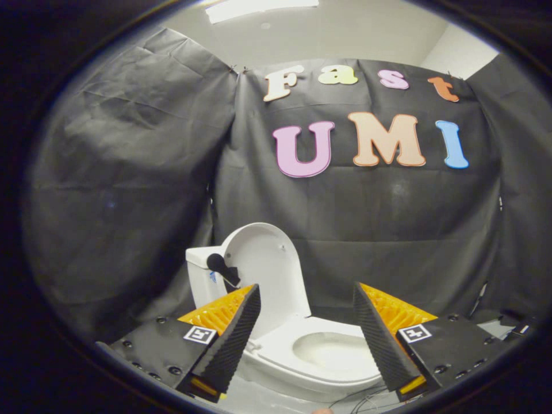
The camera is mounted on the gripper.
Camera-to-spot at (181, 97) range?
That's 26.7 inches.
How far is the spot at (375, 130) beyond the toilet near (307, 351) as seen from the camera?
Close to 12.1 inches.
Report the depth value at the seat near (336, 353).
15.1 inches.
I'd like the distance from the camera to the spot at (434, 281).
That's 22.4 inches.
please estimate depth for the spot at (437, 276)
Around 22.5 inches.
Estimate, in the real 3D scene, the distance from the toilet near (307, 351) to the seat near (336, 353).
Around 3.6 inches, point to point.
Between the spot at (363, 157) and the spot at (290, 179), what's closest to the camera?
The spot at (363, 157).
